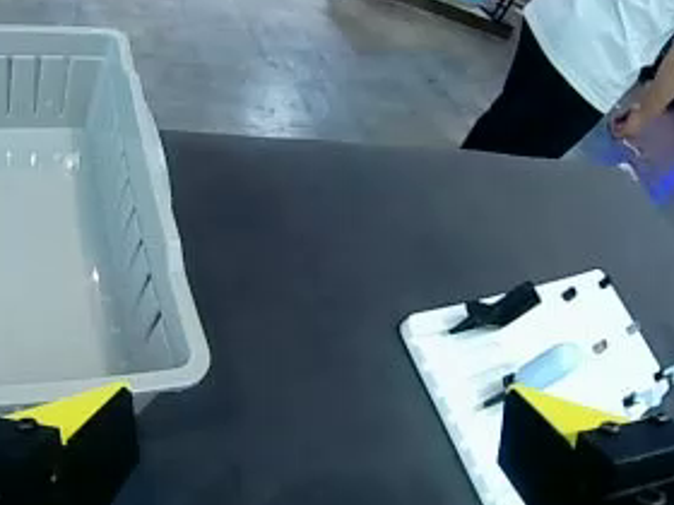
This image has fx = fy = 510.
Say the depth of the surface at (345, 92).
About 1972 mm
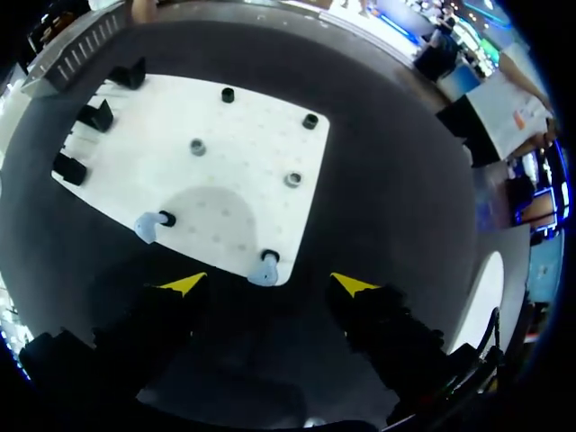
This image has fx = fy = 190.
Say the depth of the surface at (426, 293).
About 155 mm
